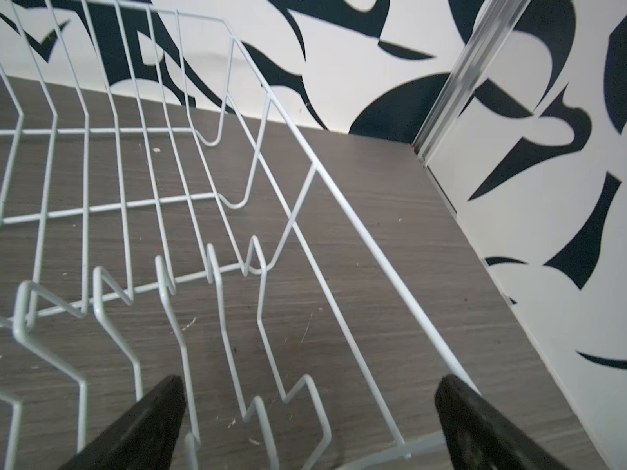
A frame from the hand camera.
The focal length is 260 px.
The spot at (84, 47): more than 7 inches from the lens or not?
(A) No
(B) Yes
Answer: B
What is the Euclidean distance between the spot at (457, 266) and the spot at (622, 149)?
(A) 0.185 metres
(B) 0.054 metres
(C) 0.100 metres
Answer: A
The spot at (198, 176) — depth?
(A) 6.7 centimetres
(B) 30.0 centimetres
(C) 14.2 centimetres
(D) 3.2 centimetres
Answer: B
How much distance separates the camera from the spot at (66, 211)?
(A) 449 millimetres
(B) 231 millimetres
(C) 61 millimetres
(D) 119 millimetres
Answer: B
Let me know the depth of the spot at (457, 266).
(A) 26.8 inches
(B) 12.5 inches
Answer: B
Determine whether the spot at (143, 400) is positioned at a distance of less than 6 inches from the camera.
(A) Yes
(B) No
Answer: A
